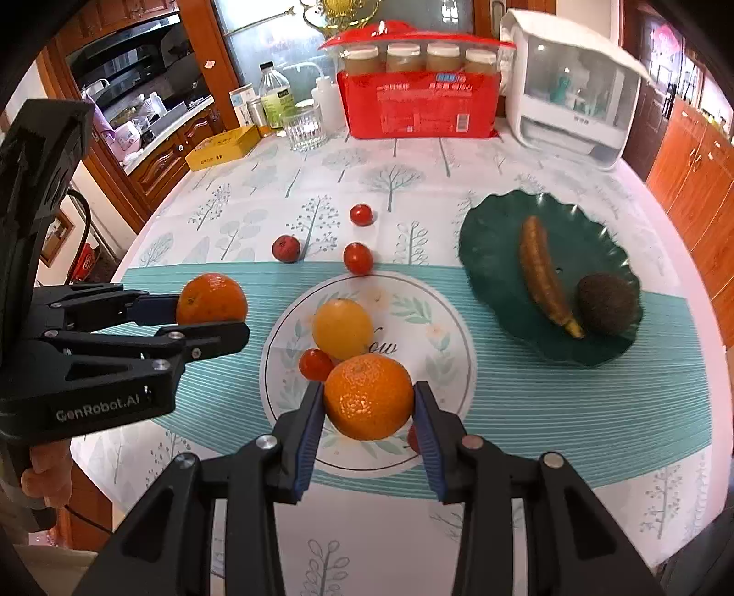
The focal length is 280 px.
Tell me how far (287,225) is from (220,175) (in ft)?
1.00

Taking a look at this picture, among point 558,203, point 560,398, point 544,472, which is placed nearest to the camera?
point 544,472

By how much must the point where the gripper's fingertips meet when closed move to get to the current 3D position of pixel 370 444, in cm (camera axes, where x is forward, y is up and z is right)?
(8.5, -7.0, 0.1)

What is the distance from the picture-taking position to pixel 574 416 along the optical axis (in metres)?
0.19

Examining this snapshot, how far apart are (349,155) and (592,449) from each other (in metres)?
0.54

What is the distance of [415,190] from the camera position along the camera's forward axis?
14.29 inches

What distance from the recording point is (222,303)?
135 mm

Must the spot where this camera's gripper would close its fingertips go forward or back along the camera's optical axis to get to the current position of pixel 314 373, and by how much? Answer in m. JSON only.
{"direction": "forward", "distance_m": 0.103}

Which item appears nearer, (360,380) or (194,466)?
(194,466)

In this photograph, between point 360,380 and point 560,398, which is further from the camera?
point 560,398

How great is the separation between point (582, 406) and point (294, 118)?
1.989 ft

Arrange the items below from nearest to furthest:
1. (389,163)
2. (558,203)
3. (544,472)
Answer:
(544,472)
(558,203)
(389,163)

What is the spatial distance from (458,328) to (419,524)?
17.9 cm

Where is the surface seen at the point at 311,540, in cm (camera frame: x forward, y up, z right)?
(17.5, -18.8, -4.8)

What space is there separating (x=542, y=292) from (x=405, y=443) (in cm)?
18.1

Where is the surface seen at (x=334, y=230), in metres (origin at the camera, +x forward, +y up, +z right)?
(0.342, 0.108, -0.043)

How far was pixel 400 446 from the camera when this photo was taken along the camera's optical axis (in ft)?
0.69

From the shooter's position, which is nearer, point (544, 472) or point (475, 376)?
point (544, 472)

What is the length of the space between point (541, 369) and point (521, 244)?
0.423 ft

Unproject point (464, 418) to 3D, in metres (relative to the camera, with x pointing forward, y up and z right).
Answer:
(0.214, -0.086, 0.080)

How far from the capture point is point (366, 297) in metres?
0.28

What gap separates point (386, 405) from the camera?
4.09 inches

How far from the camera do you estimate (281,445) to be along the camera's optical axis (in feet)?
0.25

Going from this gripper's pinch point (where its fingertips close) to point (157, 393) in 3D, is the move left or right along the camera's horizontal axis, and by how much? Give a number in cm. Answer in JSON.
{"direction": "left", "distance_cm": 7.2}

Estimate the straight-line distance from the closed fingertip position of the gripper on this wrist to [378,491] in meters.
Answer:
0.12

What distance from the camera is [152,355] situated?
86 millimetres

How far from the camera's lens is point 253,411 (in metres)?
0.24
